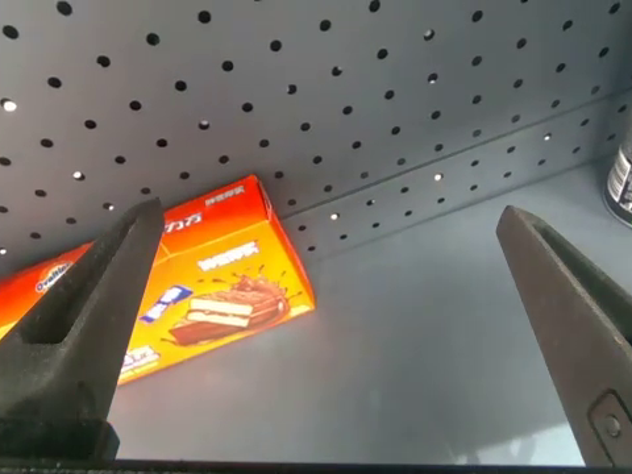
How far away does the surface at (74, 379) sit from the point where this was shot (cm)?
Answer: around 7.6 centimetres
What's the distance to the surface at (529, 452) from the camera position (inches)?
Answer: around 8.9 inches
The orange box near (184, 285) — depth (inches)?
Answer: around 9.8 inches
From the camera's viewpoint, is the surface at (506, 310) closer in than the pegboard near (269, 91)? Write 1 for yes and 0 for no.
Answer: 0
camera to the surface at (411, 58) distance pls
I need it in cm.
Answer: around 23.0 centimetres
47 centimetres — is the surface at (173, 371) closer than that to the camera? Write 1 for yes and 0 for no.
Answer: 1
